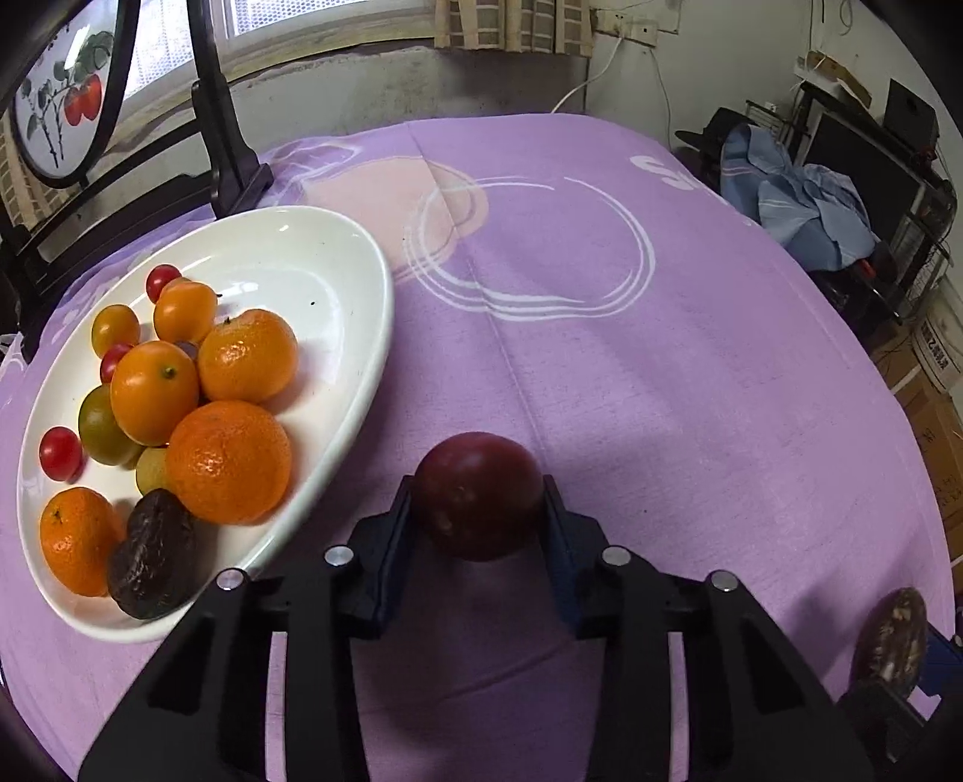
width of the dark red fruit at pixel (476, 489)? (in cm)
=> 3.7cm
